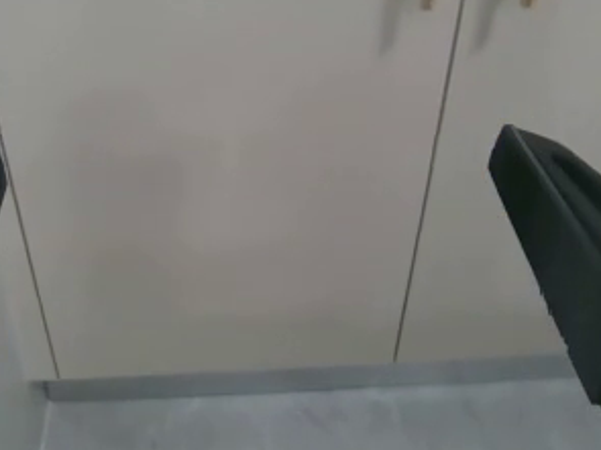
(1) Guess how far the spot at x=129, y=98 is from the lens. Use cm.
Solution: 55.8 cm
(2) Estimate depth: the spot at x=13, y=332. Use cm.
Solution: 69.4 cm
(3) The spot at x=100, y=131 or the spot at x=445, y=326: which one is farther away from the camera?
Solution: the spot at x=445, y=326
(4) Pick the nearer of the spot at x=408, y=96 and the spot at x=365, y=349.
Solution: the spot at x=408, y=96
(5) The spot at x=100, y=131 and the spot at x=251, y=402: distance (cm)?
Solution: 42.7 cm
